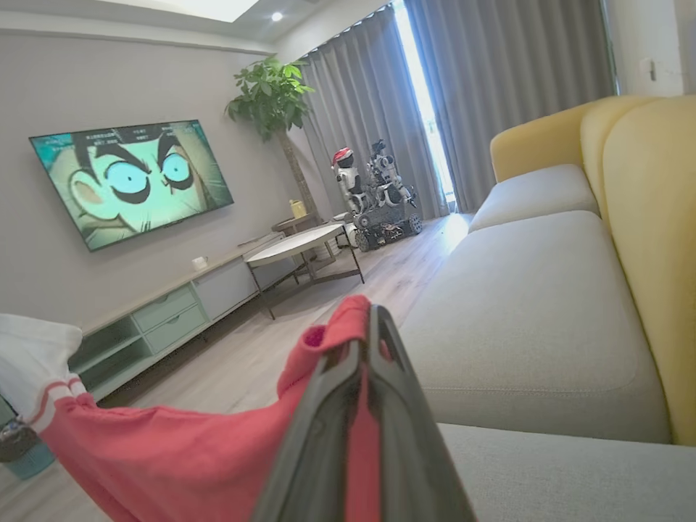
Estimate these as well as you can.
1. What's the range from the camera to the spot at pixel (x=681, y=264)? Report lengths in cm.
43.7
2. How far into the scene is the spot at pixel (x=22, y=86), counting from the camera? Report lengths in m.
2.227
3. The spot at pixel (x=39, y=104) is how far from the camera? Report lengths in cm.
228.1
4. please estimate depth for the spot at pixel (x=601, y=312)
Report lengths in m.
0.734
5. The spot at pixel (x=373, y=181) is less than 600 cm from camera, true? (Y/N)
Y
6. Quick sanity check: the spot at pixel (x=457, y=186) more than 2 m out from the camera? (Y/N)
Y
